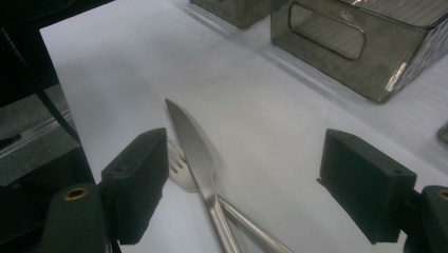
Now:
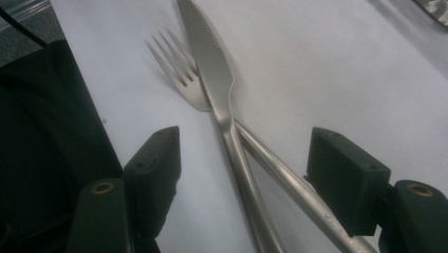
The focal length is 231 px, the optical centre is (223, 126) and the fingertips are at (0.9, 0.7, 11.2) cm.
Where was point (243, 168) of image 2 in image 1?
[229, 238]
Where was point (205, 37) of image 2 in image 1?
[190, 132]
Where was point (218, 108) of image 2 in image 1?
[203, 187]
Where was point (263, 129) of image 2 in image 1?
[244, 201]
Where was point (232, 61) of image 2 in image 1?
[214, 148]
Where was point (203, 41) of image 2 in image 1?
[188, 135]
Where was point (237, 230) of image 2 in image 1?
out of view
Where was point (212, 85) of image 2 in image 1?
[198, 169]
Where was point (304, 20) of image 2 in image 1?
[268, 109]
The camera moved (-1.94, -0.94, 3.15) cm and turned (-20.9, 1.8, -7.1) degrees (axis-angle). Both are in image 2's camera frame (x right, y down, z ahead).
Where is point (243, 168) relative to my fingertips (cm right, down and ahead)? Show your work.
Match in image 1: (229, 238)
Lens distortion: small
Corrected for the turn = (229, 238) rotated by (20.9, -1.8, 7.1) degrees = (214, 146)
Shift in x = 214 − 243 = -29 px
Pixels from centre = 214 − 223 = -9 px
Depth = (focal length × move right − pixels from centre × move ahead) ÷ shift = (231 × (-1.94) − (-9) × 3.15) ÷ (-29) = (-448.14 − (-28.35)) ÷ (-29) = -419.79 ÷ (-29) = 14.5 cm
Right of the camera = (x − centre x) × depth ÷ focal length = (243 − 223) × 14.5 ÷ 231 = 1.3 cm
Down from the camera = (y − centre y) × depth ÷ focal length = (168 − 126) × 14.5 ÷ 231 = 2.6 cm
From the fingertips = (right, down, depth) − fingertips = (1.3, 2.6, 14.5) − (0.9, 0.7, 11.2) = (0.4, 1.9, 3.3) cm
Between the fingers? no
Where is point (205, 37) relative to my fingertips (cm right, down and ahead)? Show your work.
Match in image 1: (190, 132)
Lens distortion: small
Corrected for the turn = (190, 132) rotated by (20.9, -1.8, 7.1) degrees = (185, 40)
Shift in x = 185 − 205 = -20 px
Pixels from centre = 185 − 223 = -38 px
Depth = (focal length × move right − pixels from centre × move ahead) ÷ shift = (231 × (-1.94) − (-38) × 3.15) ÷ (-20) = (-448.14 − (-119.7)) ÷ (-20) = -328.44 ÷ (-20) = 16.4 cm
Right of the camera = (x − centre x) × depth ÷ focal length = (205 − 223) × 16.4 ÷ 231 = -1.3 cm
Down from the camera = (y − centre y) × depth ÷ focal length = (37 − 126) × 16.4 ÷ 231 = -6.3 cm
From the fingertips = (right, down, depth) − fingertips = (-1.3, -6.3, 16.4) − (0.9, 0.7, 11.2) = (-2.2, -7.0, 5.2) cm
Between the fingers? no
